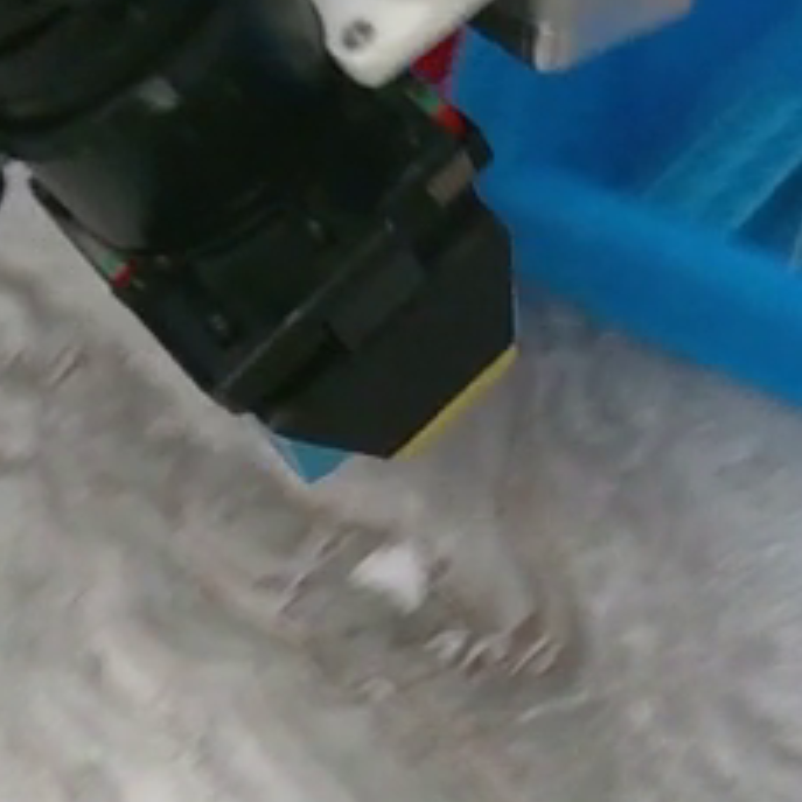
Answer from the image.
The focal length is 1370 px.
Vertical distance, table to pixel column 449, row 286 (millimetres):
128
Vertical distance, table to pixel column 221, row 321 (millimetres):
150
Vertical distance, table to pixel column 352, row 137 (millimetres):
166
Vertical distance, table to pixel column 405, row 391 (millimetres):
106
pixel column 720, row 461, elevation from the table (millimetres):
0
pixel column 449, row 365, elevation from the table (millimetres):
106
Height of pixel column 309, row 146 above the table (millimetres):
167
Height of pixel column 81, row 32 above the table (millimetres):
205
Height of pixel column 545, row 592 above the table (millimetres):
0
